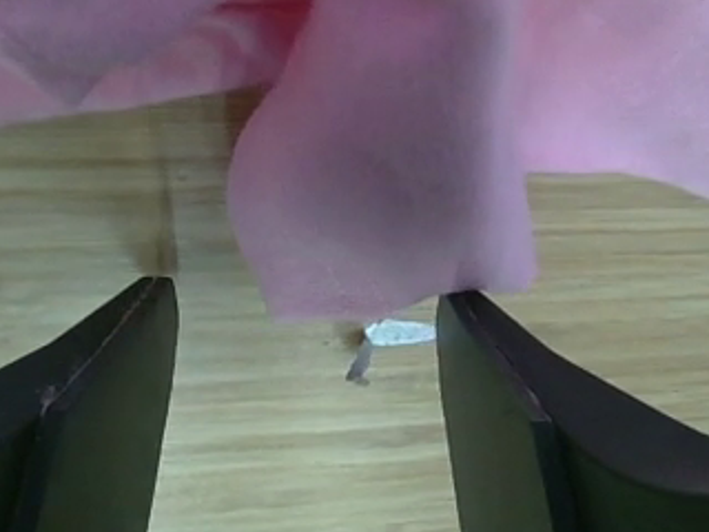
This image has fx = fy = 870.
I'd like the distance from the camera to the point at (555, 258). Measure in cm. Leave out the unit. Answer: 17.1
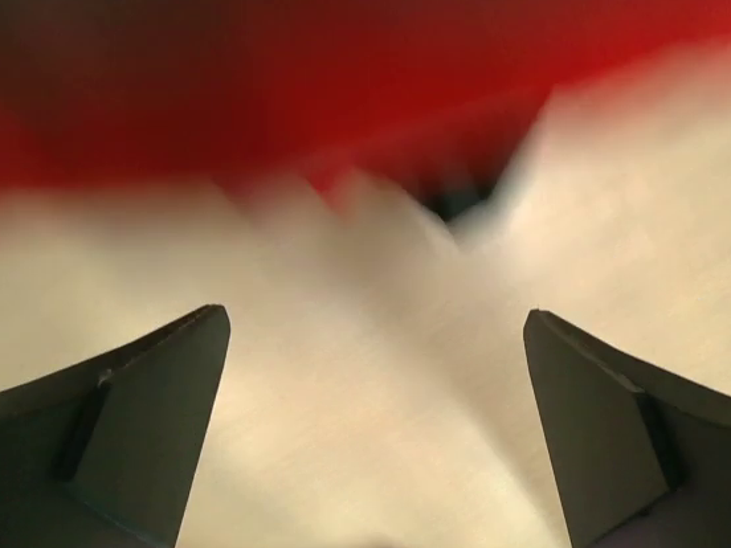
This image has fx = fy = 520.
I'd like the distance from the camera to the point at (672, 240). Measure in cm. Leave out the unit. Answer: 21.8
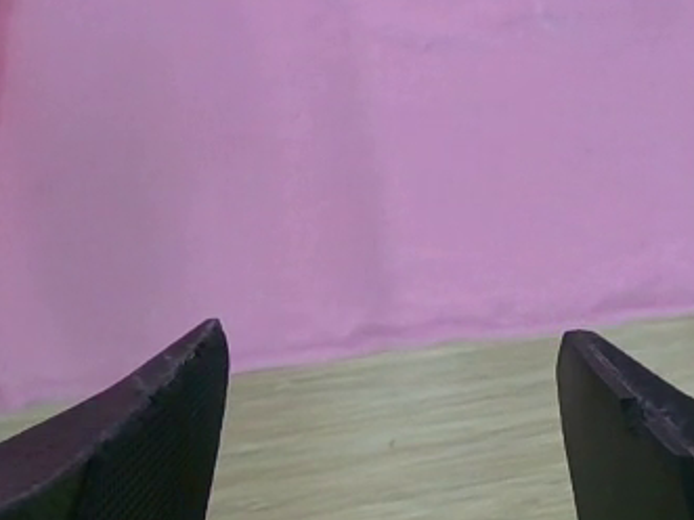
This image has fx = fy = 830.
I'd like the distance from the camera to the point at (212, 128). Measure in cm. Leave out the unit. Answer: 31.2
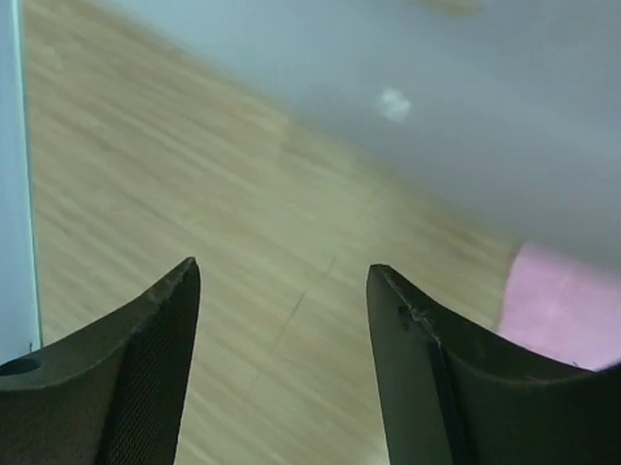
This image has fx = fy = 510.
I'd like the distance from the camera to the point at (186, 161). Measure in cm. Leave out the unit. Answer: 22.2
